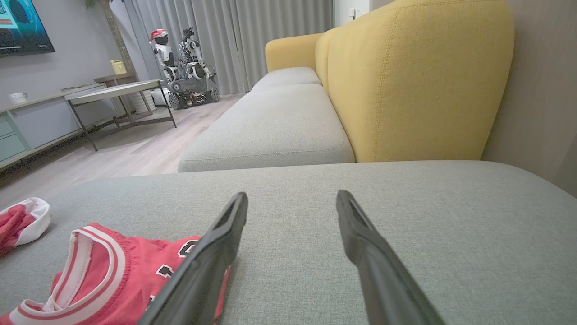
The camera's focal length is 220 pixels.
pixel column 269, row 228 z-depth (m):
0.31
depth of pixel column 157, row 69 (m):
3.56
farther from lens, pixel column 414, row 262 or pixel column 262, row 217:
pixel column 262, row 217
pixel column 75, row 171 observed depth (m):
1.62
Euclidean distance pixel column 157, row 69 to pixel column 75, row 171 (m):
2.67
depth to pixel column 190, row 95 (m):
3.13
